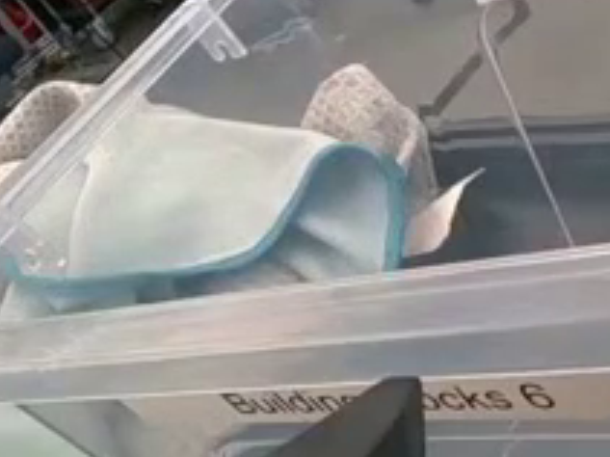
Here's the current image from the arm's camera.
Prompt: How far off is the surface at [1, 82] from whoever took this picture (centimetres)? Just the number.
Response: 377.4

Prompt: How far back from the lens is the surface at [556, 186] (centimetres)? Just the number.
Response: 31.7

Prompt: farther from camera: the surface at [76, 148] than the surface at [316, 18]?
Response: No.

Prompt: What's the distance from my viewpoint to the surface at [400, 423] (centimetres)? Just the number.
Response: 9.1

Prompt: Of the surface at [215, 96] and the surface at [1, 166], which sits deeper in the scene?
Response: surface at [1, 166]

